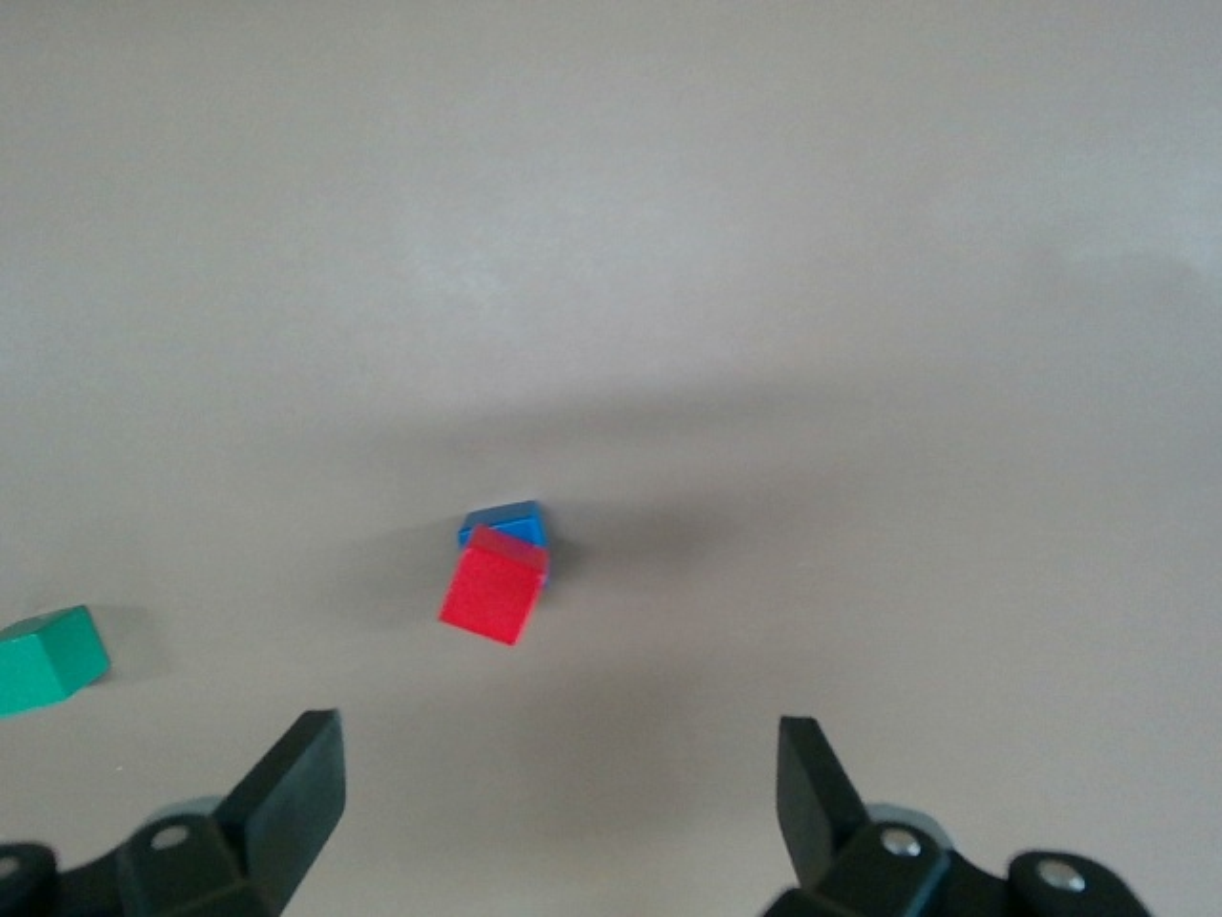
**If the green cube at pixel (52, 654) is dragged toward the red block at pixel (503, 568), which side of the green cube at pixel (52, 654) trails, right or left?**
left

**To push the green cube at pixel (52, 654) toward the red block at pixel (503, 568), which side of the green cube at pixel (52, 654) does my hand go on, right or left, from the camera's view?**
left

